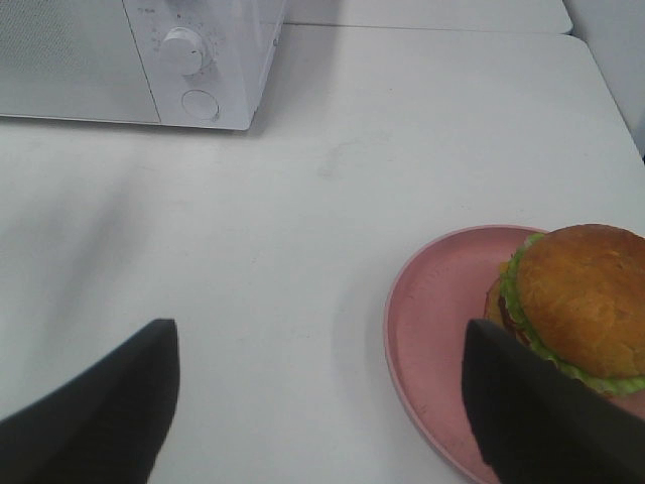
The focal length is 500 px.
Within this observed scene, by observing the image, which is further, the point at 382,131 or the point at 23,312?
the point at 382,131

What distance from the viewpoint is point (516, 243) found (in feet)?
1.39

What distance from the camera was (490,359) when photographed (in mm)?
105

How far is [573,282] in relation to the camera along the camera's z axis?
343mm

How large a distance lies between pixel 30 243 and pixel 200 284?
156 mm

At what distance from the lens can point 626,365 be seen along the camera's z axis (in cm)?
33.4

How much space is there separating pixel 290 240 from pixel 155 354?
13.30 inches

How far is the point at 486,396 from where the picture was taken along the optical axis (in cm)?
10.8

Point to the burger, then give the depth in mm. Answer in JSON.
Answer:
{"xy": [578, 303], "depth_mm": 336}

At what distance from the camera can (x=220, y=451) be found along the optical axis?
32.3cm

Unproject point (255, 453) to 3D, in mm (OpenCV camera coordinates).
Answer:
(-43, 147, 322)

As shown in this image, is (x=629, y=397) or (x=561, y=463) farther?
(x=629, y=397)

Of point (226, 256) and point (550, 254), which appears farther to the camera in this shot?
point (226, 256)

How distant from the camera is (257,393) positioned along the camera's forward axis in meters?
0.35

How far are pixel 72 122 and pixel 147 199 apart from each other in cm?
15.7

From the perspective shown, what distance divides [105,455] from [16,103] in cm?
53.5

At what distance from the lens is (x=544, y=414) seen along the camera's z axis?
3.35 inches

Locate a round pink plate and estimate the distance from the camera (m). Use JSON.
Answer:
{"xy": [443, 324], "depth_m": 0.382}

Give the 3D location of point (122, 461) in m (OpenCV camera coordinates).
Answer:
(-0.035, 0.041, 0.088)
